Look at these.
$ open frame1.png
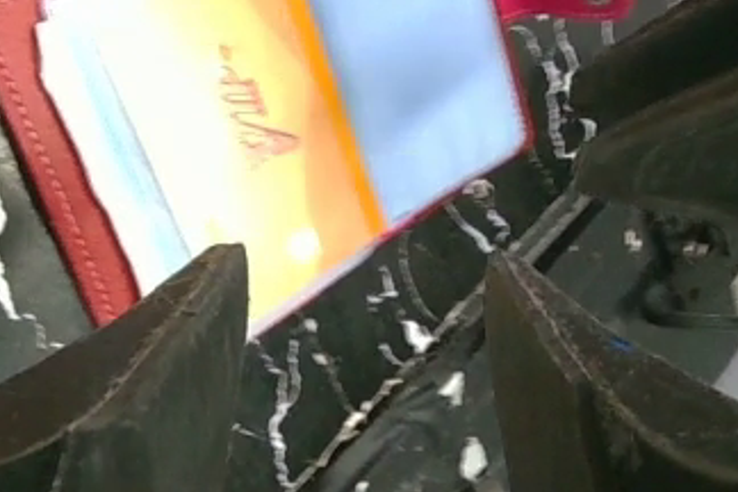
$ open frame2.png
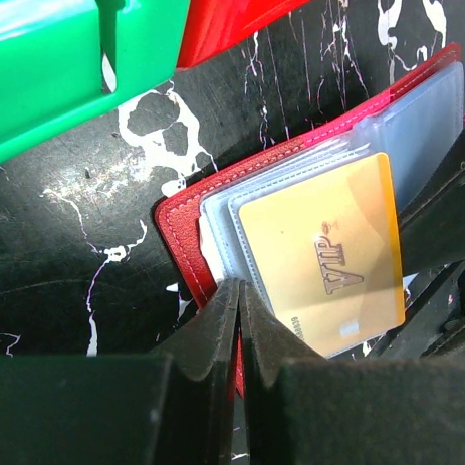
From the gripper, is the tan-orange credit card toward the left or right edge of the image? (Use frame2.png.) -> right
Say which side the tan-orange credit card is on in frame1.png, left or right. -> left
